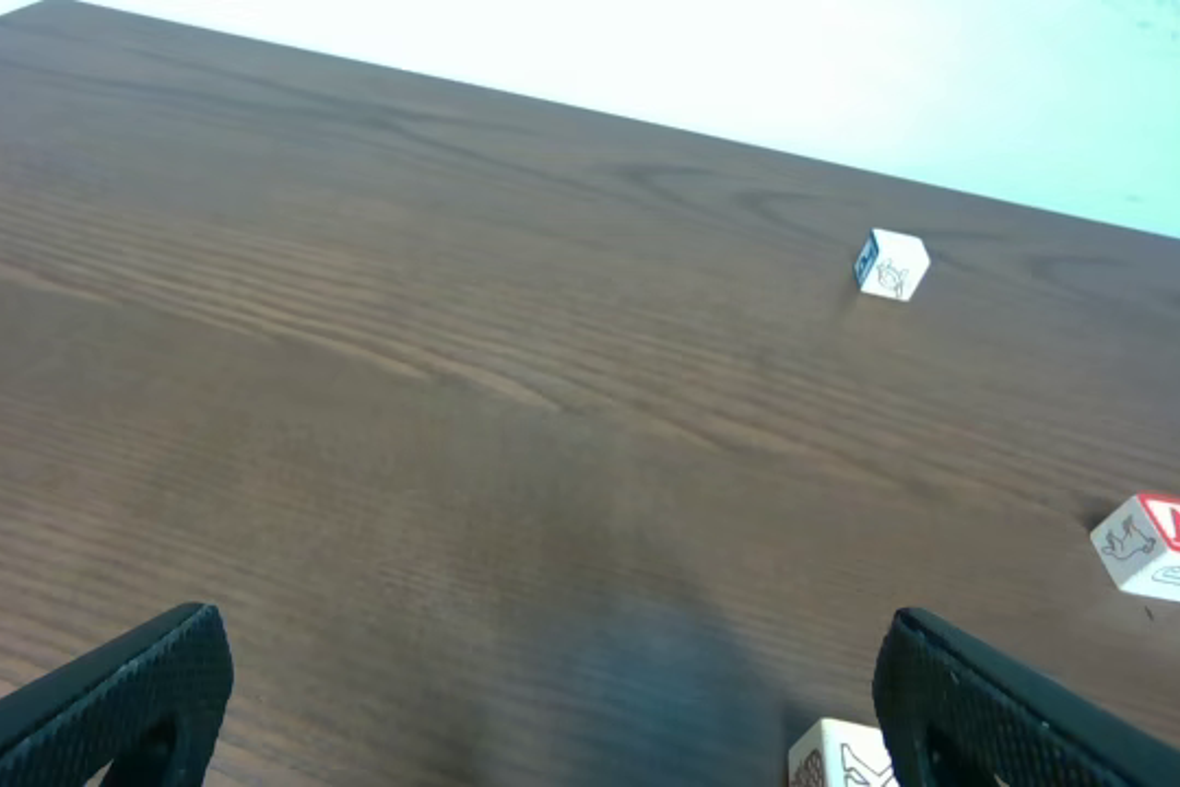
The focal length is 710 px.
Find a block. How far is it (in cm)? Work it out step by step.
Pixel: (894, 261)
Edge pixels: (885, 297), (898, 235)
Span in the image = sqrt((898 - 885)^2 + (297 - 235)^2) = 63 px
Actual span ≈ 3.7 cm
Distance = focal length * actual span / span in the image = 710 * 3.7 / 63 = 41.7 cm
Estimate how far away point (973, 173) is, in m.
0.571
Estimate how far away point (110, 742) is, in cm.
7.2
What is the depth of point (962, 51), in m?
0.521
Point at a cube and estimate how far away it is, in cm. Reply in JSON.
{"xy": [840, 755], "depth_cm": 20.0}
